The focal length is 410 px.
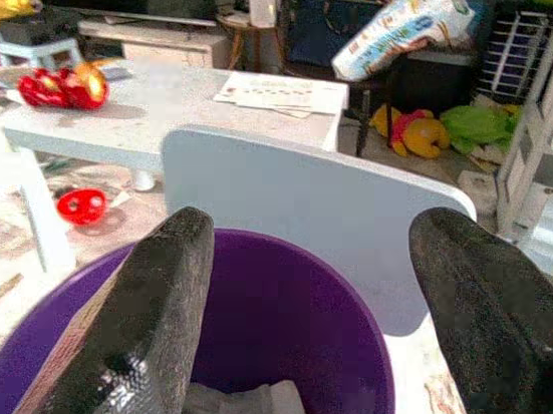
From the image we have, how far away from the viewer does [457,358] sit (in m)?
0.079

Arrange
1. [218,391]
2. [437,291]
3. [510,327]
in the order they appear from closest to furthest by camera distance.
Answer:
[510,327] → [437,291] → [218,391]

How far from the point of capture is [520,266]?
7.0 cm

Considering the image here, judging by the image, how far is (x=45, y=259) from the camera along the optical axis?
1085mm

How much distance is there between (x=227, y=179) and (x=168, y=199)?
100 millimetres

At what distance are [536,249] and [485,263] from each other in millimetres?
952

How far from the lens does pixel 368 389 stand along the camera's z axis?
31.5cm

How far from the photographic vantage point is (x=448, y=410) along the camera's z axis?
87.3cm

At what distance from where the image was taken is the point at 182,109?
947 mm

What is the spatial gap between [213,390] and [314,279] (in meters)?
0.236

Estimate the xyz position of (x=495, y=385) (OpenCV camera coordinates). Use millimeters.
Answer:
(35, 29, 66)

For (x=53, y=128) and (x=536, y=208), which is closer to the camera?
(x=53, y=128)

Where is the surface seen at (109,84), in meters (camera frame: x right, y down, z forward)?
(-0.440, -0.324, 1.068)

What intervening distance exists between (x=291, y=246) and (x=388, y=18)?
1037 mm

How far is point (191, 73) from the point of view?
1139 mm

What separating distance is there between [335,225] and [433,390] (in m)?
0.660

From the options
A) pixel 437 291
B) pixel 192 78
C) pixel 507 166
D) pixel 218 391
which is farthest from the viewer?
pixel 507 166

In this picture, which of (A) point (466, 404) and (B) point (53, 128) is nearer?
(A) point (466, 404)

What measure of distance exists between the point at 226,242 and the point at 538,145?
104.1 cm

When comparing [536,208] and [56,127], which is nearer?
[56,127]

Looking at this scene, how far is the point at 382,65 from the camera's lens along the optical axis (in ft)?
4.184

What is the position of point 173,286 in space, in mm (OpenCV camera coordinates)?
(-17, 13, 66)

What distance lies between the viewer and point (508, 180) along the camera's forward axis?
1358 millimetres
